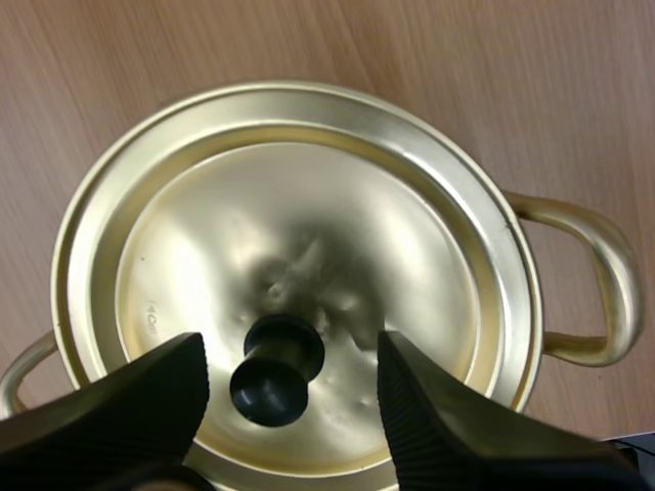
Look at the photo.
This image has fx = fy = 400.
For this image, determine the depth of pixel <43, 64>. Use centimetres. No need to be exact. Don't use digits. Twenty centimetres.
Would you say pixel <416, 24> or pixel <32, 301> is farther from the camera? Pixel <32, 301>.
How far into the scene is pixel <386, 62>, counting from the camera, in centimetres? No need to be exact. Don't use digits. Eighteen centimetres.
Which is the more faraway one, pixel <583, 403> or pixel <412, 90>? Pixel <583, 403>.
